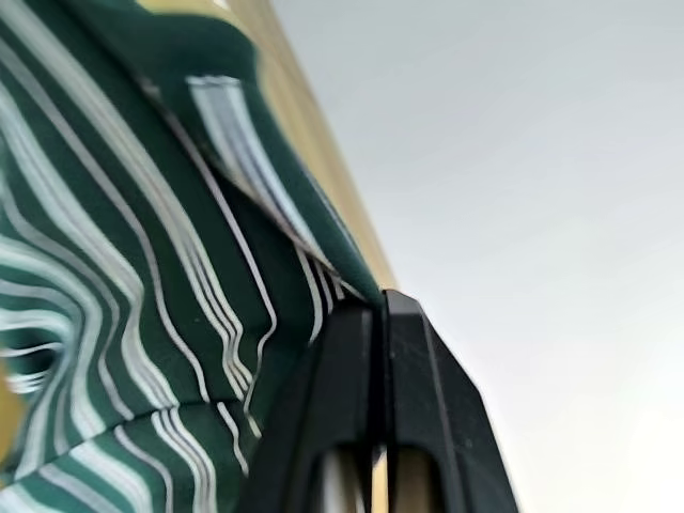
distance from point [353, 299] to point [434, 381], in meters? Approximately 0.025 meters.
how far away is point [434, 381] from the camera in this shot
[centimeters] Looks like 6.1 centimeters.
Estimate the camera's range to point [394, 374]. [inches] Approximately 2.4 inches.
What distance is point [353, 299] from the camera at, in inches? 2.9 inches, roughly.
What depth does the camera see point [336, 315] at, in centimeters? Close to 7.2 centimeters.
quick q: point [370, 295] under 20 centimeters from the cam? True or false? True
